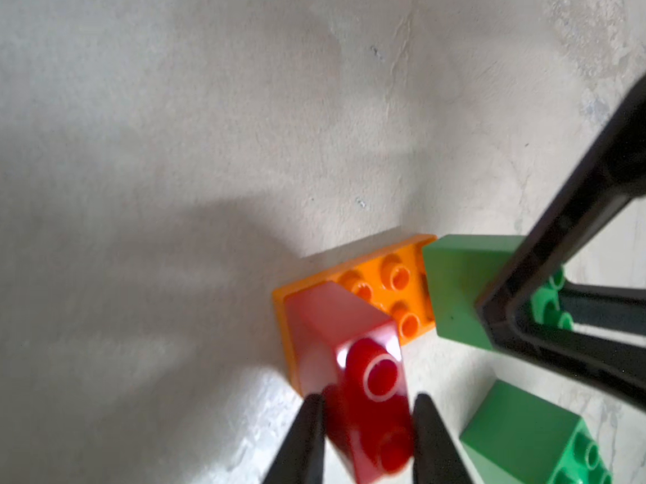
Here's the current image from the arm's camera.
Which edge of the spare green brick at 528,446, left or right as the camera sees it, should a person grab to hold it at the end farthest from the gripper?
a. right
b. left
a.
Suppose the spare green brick at 528,446 gets towed away from the long orange brick at 391,276. Which side of the spare green brick at 528,446 is at the front, right or left?
a. left
b. right
b.
If you index the photo as a matrix with rows counted from the top, does the spare green brick at 528,446 sit in an earlier row than the red brick at 347,340?
a. no
b. yes
a.
Under the convention that brightness falls off with distance from the lens in a depth image, which object shows up more dimly, the long orange brick at 391,276 or the red brick at 347,340?
a. the long orange brick
b. the red brick
a.
